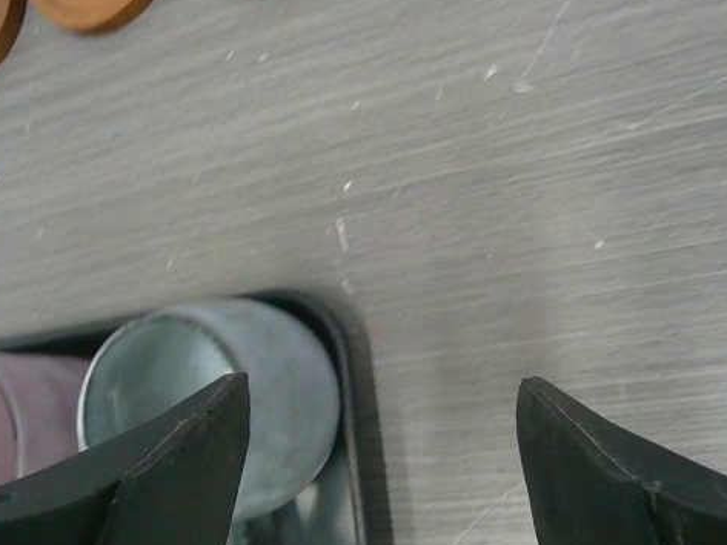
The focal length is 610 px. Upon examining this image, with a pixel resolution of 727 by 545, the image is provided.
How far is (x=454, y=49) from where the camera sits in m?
0.295

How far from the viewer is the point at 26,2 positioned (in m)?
0.412

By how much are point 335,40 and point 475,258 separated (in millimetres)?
138

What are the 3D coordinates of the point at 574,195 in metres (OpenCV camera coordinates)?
(0.093, -0.034, 0.265)

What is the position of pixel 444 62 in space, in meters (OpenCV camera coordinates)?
(0.040, -0.101, 0.296)

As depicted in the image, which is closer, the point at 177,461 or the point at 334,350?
the point at 177,461

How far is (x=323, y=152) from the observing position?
1.034 feet

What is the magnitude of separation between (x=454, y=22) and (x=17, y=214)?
0.958 ft

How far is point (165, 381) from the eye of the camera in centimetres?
24.8

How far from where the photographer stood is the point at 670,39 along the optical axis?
0.847 ft

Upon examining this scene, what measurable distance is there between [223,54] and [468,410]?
235 millimetres

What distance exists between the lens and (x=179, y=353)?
239mm

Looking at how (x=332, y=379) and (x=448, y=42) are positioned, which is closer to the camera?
(x=332, y=379)

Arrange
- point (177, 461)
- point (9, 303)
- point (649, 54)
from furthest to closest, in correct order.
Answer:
point (9, 303)
point (649, 54)
point (177, 461)

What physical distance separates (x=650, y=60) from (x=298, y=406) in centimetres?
20.9

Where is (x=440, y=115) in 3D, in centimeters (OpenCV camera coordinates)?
(3.7, -7.5, 29.4)

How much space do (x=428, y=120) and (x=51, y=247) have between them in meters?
0.244

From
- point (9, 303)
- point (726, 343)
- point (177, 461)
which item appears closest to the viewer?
point (177, 461)

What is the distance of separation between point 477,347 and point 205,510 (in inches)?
7.08

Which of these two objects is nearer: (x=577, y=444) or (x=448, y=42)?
(x=577, y=444)

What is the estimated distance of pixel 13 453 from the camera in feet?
0.849

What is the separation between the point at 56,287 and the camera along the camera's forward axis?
374mm

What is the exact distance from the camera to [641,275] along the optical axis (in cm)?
25.0
